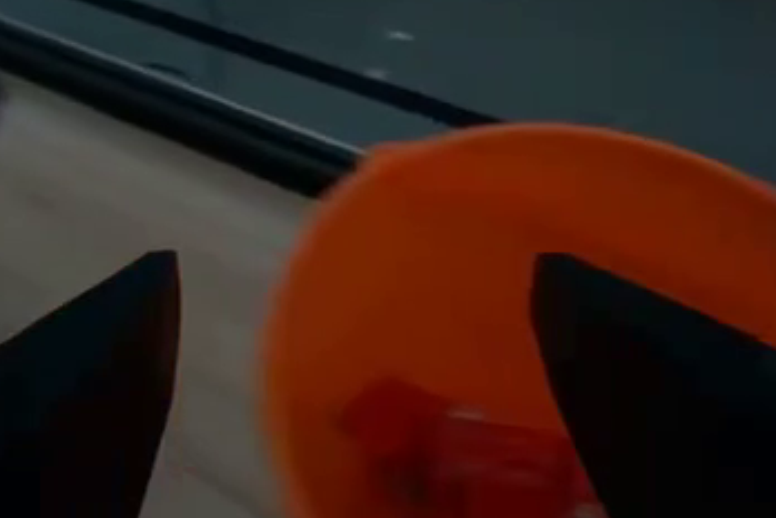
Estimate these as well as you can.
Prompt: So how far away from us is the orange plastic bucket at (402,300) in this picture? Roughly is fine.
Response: 21 centimeters.

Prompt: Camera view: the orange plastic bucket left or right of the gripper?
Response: Right.

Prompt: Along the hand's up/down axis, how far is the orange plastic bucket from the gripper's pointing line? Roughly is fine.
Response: Down 6 centimeters.

